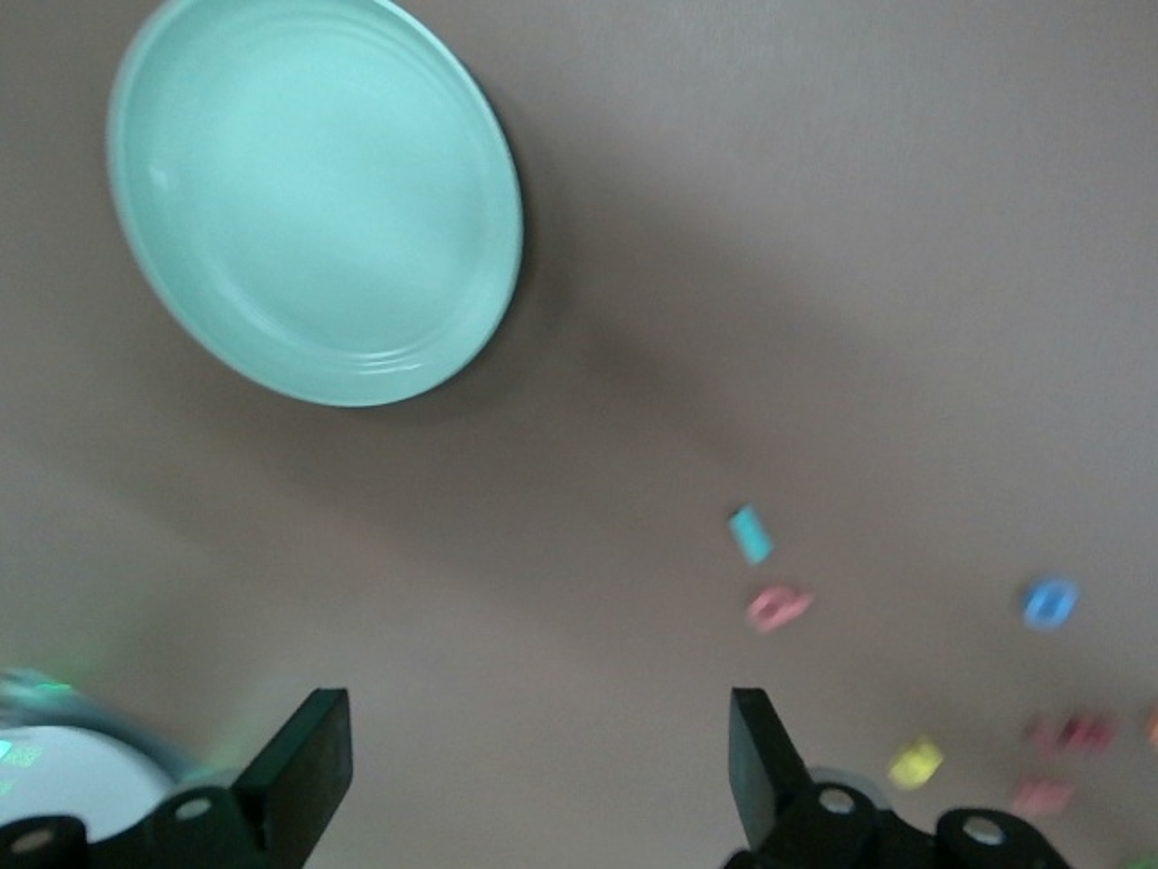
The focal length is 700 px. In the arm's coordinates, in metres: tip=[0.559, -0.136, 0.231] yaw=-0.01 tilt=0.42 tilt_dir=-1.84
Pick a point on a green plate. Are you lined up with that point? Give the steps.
Green plate: at (312, 167)
Where the gripper would land: (614, 346)
Offset right in the picture ≈ -0.151 m
Offset up in the picture ≈ 0.091 m
Picture right, in the arm's axes = (cos(yaw), sin(yaw)) = (cos(-0.01), sin(-0.01)) = (1.000, -0.010)
Picture up, in the arm's axes = (-sin(yaw), cos(yaw)) = (0.010, 1.000)
Move = offset right × picture right + offset up × picture up = -0.151 × (1.000, -0.010) + 0.091 × (0.010, 1.000) = (-0.150, 0.093) m
Goal = tip + move = (0.559, -0.136) + (-0.150, 0.093) = (0.409, -0.043) m
Length of the move = √((-0.150)² + 0.093²) = 0.176 m
Lined up (within 0.02 m)? 0.176 ≥ 0.02, so no
